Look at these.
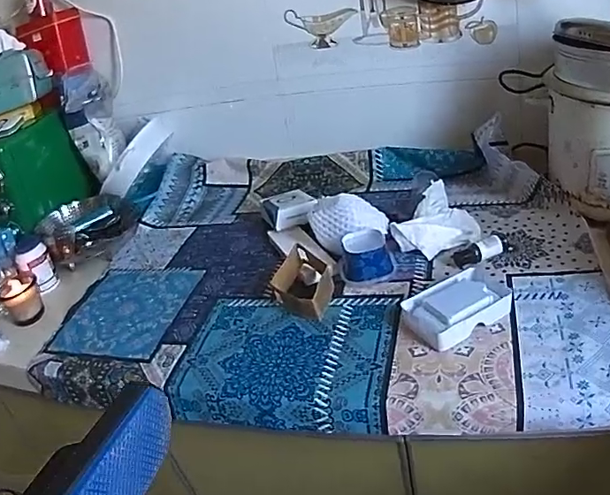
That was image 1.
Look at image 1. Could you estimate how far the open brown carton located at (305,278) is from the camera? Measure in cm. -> 66.9 cm.
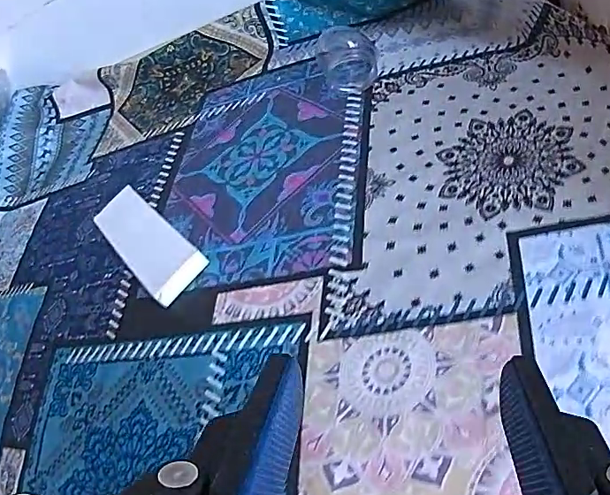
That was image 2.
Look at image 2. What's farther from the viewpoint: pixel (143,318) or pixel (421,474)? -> Pixel (143,318).
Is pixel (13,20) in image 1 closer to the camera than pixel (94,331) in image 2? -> No.
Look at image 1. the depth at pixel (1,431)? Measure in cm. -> 85.6 cm.
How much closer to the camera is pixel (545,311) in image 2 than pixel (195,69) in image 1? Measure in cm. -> 71.5 cm.
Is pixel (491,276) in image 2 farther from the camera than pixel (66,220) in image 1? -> No.
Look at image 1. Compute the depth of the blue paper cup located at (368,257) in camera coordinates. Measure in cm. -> 68.3 cm.
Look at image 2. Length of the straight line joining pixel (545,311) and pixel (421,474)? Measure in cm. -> 11.3 cm.
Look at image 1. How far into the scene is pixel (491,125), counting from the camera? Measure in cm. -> 78.7 cm.
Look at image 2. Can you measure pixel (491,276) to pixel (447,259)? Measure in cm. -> 3.2 cm.
